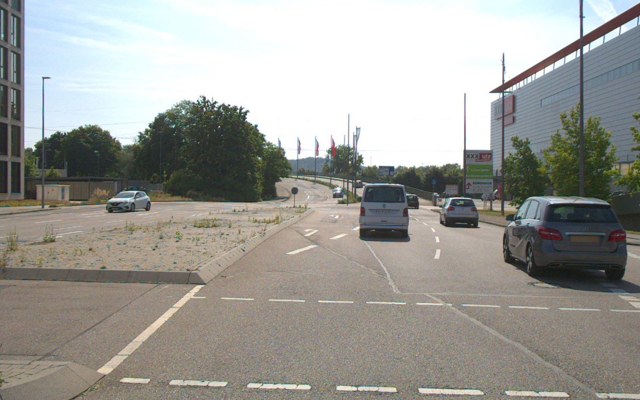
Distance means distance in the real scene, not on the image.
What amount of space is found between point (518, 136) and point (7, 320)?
52.4m

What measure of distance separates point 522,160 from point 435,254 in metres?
40.2

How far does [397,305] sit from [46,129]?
4879 cm

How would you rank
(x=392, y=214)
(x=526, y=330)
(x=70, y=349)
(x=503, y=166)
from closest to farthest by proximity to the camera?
(x=70, y=349) < (x=526, y=330) < (x=392, y=214) < (x=503, y=166)

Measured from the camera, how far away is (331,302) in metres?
8.76

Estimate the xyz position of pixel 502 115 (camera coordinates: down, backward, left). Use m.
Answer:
(-5.92, -45.34, -13.42)

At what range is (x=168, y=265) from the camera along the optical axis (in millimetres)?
11073

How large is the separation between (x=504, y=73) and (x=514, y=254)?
34.1 m

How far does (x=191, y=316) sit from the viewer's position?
766 centimetres

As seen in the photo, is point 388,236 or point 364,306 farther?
point 388,236

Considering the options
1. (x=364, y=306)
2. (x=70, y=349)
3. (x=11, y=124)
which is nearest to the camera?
(x=70, y=349)

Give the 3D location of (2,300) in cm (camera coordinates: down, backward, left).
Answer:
(127, -827, 421)

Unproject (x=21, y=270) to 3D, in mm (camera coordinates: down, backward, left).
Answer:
(1137, -10632, 5085)

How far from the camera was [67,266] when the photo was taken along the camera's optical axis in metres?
10.8

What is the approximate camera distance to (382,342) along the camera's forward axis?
6542mm

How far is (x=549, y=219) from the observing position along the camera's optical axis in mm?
11429

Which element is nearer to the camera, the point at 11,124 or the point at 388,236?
the point at 388,236

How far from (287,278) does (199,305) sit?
3142mm

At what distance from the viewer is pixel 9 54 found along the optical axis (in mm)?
61222

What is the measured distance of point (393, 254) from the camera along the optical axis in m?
16.2

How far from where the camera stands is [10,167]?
2423 inches

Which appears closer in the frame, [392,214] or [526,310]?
[526,310]

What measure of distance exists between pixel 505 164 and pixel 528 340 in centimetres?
4969
